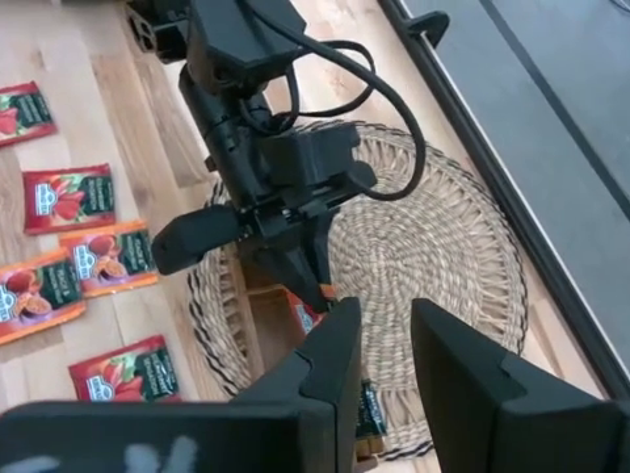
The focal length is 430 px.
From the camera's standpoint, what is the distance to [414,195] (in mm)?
498

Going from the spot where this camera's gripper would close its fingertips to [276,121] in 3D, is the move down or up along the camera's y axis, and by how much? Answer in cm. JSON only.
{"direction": "up", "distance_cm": 10.4}

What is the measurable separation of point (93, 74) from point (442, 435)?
1.736 feet

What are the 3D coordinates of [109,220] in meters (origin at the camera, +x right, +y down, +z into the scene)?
(-0.196, -0.016, 0.421)

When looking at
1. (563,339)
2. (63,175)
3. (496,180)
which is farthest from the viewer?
(496,180)

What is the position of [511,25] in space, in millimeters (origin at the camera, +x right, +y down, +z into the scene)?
(977, -1049, 2046)

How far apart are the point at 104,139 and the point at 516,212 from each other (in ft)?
1.555

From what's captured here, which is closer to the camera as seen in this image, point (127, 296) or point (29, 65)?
point (127, 296)

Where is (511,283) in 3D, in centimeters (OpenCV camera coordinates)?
(22.7, 5.4, 47.7)

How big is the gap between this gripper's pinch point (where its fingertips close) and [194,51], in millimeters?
216

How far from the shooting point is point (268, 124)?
0.316 metres

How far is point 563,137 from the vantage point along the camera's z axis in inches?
71.00

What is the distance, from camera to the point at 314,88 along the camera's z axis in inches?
21.17

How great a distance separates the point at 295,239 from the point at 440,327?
23.1 cm

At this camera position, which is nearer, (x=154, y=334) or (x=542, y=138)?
(x=154, y=334)

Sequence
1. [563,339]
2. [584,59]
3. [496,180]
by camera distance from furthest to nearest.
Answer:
1. [584,59]
2. [496,180]
3. [563,339]

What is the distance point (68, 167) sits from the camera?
1.429 ft

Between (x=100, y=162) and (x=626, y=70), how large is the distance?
2577 mm

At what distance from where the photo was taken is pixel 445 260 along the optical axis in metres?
0.471

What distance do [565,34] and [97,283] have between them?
2509 millimetres

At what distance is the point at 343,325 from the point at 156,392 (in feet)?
1.095

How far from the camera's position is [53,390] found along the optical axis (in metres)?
0.360

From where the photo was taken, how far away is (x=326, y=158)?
10.95 inches

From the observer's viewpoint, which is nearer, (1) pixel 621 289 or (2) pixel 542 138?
(1) pixel 621 289

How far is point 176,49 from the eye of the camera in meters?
0.309

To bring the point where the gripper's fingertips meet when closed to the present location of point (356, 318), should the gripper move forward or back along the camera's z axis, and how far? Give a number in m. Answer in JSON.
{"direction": "back", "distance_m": 0.017}

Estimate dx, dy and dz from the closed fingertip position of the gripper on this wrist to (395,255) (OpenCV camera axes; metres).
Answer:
(0.071, 0.002, 0.354)
